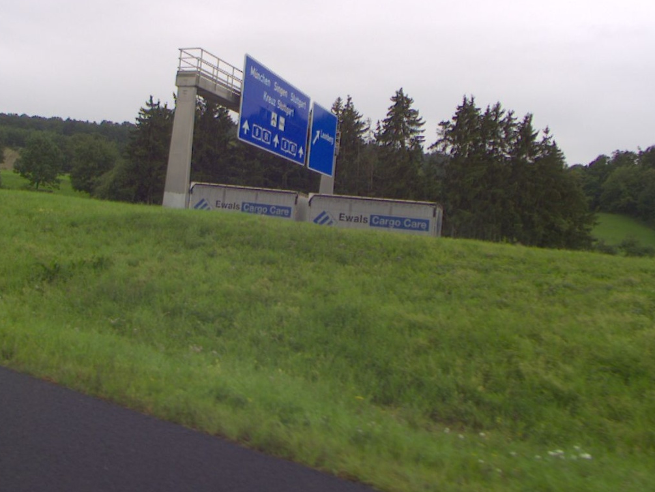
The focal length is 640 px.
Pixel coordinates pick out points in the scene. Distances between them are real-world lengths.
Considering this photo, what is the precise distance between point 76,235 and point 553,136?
7740 centimetres

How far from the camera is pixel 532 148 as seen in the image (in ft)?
268

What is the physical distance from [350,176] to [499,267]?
213 feet

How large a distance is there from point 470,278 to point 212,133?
68586 millimetres

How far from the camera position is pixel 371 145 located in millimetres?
79772

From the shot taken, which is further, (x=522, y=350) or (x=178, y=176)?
(x=178, y=176)

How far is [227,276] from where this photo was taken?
1168 centimetres

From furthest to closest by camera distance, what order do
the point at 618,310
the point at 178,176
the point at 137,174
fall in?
the point at 137,174
the point at 178,176
the point at 618,310

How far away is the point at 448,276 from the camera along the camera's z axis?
12408mm

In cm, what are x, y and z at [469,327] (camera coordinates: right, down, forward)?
(194, 108, 931)

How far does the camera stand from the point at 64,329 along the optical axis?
7885 mm

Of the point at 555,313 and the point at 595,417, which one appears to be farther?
the point at 555,313

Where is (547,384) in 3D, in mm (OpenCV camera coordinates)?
(2521, 1548, 7914)

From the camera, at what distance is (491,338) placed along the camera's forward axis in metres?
8.91

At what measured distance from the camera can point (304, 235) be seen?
50.7ft

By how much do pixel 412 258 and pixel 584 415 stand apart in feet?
20.9

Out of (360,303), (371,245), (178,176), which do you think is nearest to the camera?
(360,303)

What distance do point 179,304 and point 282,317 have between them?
1691mm

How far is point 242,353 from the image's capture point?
27.5 feet

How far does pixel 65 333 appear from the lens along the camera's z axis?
303 inches

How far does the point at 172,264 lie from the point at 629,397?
26.4 ft

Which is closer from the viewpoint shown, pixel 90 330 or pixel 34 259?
pixel 90 330

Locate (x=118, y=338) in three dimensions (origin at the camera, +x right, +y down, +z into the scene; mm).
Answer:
(-2707, 1162, 8098)
